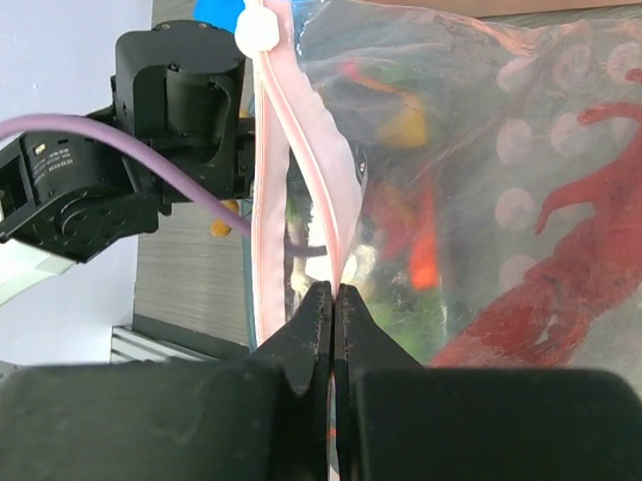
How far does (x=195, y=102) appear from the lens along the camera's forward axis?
0.266m

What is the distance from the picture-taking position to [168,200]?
0.302 metres

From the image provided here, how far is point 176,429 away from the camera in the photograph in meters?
0.033

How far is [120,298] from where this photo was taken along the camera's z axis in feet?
3.036

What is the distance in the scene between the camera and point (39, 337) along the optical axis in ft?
2.719

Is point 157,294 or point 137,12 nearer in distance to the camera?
point 157,294

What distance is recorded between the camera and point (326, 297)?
125mm

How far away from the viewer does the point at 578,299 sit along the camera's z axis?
28.7 cm

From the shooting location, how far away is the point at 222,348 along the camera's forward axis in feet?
2.239

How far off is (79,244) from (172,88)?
11.7 cm

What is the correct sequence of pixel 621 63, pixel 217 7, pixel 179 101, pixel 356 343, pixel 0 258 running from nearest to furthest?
1. pixel 356 343
2. pixel 179 101
3. pixel 0 258
4. pixel 621 63
5. pixel 217 7

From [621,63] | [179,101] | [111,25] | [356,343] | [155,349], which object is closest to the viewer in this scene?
[356,343]

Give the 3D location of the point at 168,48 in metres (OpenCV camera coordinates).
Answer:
(-0.082, -0.104, 0.253)

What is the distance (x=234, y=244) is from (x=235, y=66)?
431mm

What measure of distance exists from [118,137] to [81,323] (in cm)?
71.8

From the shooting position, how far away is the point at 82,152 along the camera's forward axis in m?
0.279

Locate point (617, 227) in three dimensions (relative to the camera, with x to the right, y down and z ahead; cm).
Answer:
(19.3, -0.8, 29.1)

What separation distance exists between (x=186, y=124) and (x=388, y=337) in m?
0.224

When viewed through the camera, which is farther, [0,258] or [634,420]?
[0,258]

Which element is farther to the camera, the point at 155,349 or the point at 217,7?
the point at 155,349

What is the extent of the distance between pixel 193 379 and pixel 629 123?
356 millimetres

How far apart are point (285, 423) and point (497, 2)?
1.421 feet

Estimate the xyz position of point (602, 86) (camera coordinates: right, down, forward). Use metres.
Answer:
(0.197, -0.108, 0.313)
